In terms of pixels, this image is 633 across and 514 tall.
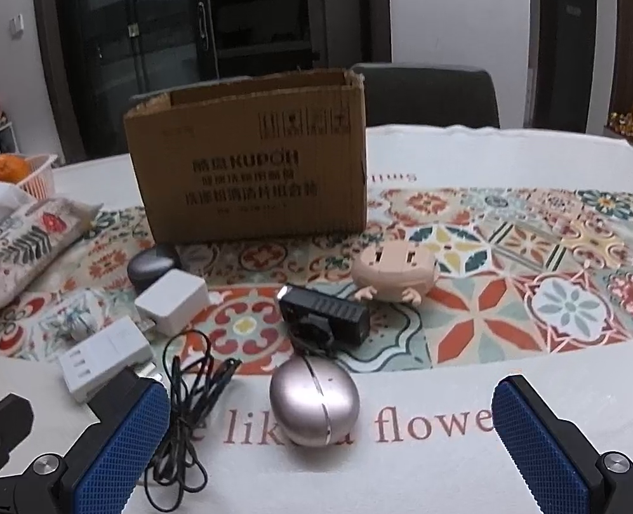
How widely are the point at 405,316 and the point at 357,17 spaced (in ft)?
5.225

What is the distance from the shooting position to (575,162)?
1.836 ft

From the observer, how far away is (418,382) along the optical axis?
0.241 m

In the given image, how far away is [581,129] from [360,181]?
305.9cm

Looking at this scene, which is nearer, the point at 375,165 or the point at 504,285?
the point at 504,285

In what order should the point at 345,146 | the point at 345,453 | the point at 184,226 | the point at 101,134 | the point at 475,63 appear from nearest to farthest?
the point at 345,453 → the point at 345,146 → the point at 184,226 → the point at 475,63 → the point at 101,134

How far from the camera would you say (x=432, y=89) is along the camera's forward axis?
0.839m

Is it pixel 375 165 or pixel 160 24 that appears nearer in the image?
pixel 375 165

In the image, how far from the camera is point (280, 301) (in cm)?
28.6

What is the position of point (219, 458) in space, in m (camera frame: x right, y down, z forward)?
(-0.058, 0.119, 0.206)

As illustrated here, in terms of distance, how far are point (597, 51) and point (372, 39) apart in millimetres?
2009

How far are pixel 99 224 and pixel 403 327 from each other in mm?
428

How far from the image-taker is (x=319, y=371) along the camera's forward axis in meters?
0.222

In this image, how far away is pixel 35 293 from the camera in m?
0.361

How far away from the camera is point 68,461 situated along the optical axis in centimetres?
6.4

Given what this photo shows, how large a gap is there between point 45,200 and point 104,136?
1.532 m

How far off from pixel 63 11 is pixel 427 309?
6.649 ft

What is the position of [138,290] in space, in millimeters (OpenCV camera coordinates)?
(-170, 31, 347)

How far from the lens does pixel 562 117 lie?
274.1 centimetres

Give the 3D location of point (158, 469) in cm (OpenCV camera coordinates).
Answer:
(-9.1, 11.9, 18.5)

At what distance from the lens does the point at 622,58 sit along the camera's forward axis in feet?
5.835

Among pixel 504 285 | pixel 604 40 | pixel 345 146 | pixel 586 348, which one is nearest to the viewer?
pixel 586 348
